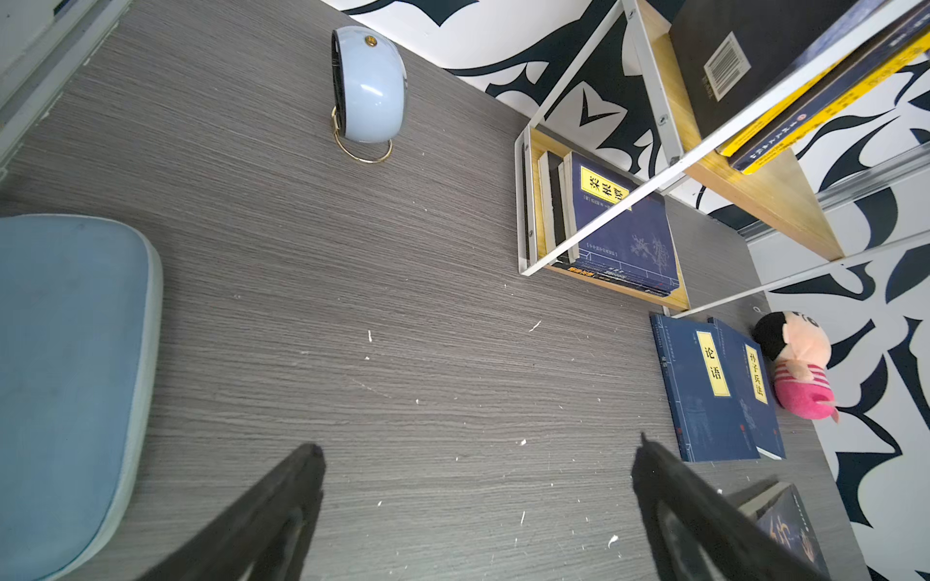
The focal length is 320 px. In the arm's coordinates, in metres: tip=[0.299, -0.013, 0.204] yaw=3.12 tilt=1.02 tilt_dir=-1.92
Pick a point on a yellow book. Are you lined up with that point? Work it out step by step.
Yellow book: at (828, 112)
Going straight down, the gripper lands at: (356, 462)
Gap right in the picture ≈ 0.242 m
Gap up in the picture ≈ 0.200 m
Picture right, in the arm's axes = (cos(yaw), sin(yaw)) = (cos(3.12), sin(3.12)) = (-1.000, 0.022)
Picture up, in the arm's axes = (-sin(yaw), cos(yaw)) = (-0.022, -1.000)
Move = gap right × picture right + gap up × picture up = 0.242 × (-1.000, 0.022) + 0.200 × (-0.022, -1.000) = (-0.246, -0.195) m
Goal = tip + move = (0.299, -0.013) + (-0.246, -0.195) = (0.053, -0.208) m
Distance to move = √((-0.246)² + (-0.195)²) = 0.314 m
Lined up (within 0.02 m)? 0.314 ≥ 0.02, so no
